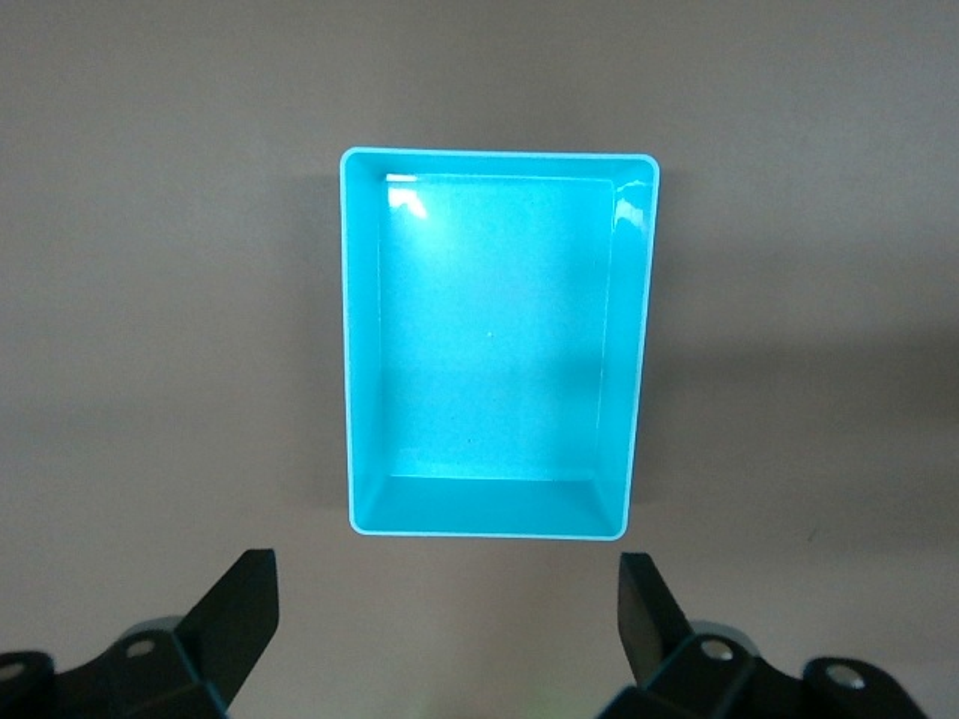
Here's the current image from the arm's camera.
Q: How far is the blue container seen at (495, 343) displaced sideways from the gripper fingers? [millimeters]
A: right by 20 mm
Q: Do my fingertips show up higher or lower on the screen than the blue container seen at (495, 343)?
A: lower
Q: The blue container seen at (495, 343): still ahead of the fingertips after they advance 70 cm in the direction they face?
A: no
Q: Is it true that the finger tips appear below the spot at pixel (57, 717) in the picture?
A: no
